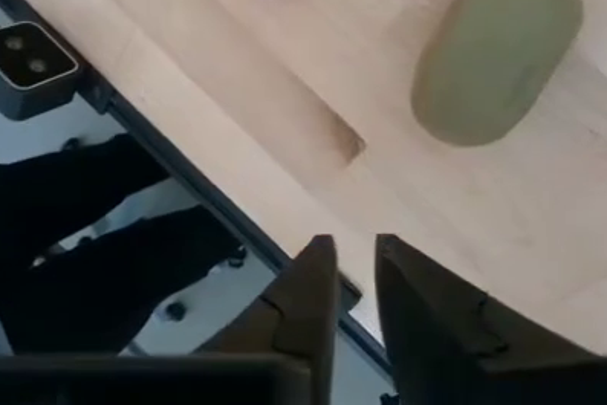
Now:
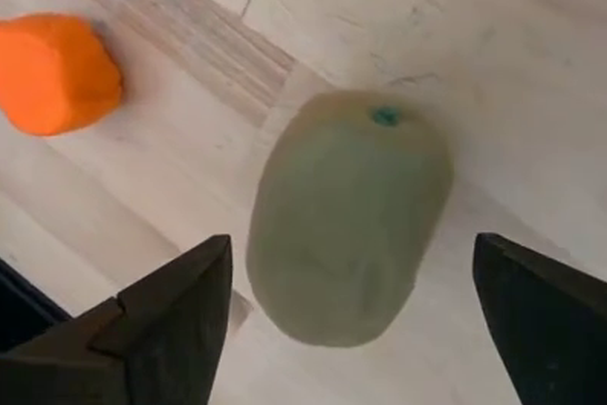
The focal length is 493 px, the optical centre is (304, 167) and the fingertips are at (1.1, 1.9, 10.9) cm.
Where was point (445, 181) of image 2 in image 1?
[576, 28]
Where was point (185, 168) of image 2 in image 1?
[340, 23]
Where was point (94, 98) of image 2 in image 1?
out of view
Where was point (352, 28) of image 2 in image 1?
out of view
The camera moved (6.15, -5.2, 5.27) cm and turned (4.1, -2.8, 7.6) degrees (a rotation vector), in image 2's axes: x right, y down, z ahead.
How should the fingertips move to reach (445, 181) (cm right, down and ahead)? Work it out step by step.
Same point in image 1: (576, 28)
Lens distortion: small
With the camera's turn undone = (576, 28) rotated by (-4.1, 2.8, -7.6) degrees = (583, 26)
Shift in y = 26 - 181 = -155 px
Pixels from centre = 26 - 167 = -141 px
Depth = (focal length * move down - pixels from centre * move ahead) / shift = (493 * (-5.2) - (-141) * 5.27) / (-155) = (-2563.6 - (-743.07)) / (-155) = -1820.53 / (-155) = 11.7 cm
Right of the camera = (x - centre x) * depth / focal length = (445 - 304) * 11.7 / 493 = 3.3 cm
Down from the camera = (y - centre y) * depth / focal length = (181 - 167) * 11.7 / 493 = 0.3 cm
From the fingertips = (right, down, depth) - fingertips = (3.3, 0.3, 11.7) - (1.1, 1.9, 10.9) = (2.2, -1.6, 0.8) cm
Would the fingertips close on that exact spot? maybe
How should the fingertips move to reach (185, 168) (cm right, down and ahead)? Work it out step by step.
Same point in image 1: (340, 23)
Lens distortion: small
With the camera's turn undone = (340, 23) rotated by (-4.1, 2.8, -7.6) degrees = (347, 55)
Shift in x = 347 - 185 = 162 px
Pixels from centre = 347 - 304 = 43 px
Depth = (focal length * move right - pixels from centre * move ahead) / shift = (493 * 6.15 - 43 * 5.27) / 162 = (3031.95 - 226.61) / 162 = 2805.34 / 162 = 17.3 cm
Right of the camera = (x - centre x) * depth / focal length = (185 - 304) * 17.3 / 493 = -4.2 cm
Down from the camera = (y - centre y) * depth / focal length = (168 - 167) * 17.3 / 493 = 0.0 cm
From the fingertips = (right, down, depth) - fingertips = (-4.2, 0.0, 17.3) - (1.1, 1.9, 10.9) = (-5.3, -1.9, 6.4) cm
Would the fingertips close on that exact spot? no
